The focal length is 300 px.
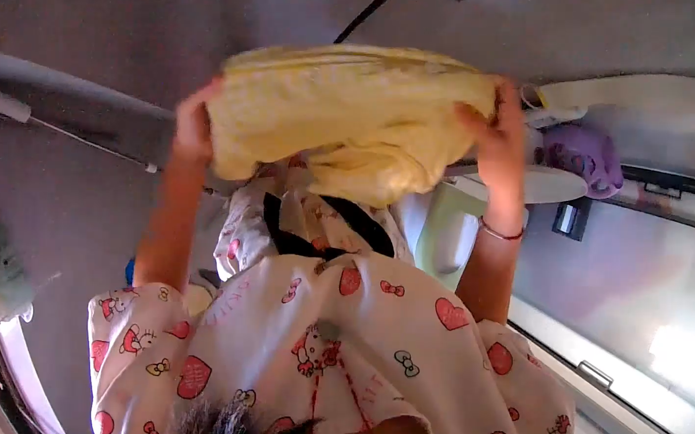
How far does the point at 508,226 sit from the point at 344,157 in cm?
24.2

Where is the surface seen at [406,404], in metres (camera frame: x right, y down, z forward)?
(0.038, 0.123, 0.166)

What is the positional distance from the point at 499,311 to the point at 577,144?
2.405 feet

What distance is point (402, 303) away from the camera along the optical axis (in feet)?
0.796

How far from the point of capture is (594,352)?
100.2 cm

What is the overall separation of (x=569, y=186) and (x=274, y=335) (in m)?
0.965

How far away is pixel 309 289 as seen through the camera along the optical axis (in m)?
0.245

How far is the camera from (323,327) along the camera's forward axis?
9.72 inches

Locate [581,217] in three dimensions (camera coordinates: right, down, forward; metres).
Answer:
(1.001, 0.011, 0.998)

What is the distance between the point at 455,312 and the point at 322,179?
294 millimetres

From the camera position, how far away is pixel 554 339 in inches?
50.74

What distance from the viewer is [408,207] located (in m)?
1.214

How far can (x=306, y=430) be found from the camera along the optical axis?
0.527 ft

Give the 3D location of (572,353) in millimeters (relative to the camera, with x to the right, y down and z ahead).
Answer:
(1170, 721, 1118)

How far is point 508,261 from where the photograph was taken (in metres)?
0.299

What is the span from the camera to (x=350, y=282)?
28.2 centimetres
